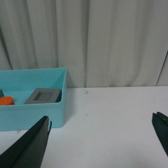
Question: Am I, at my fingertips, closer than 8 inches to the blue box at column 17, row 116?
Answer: no

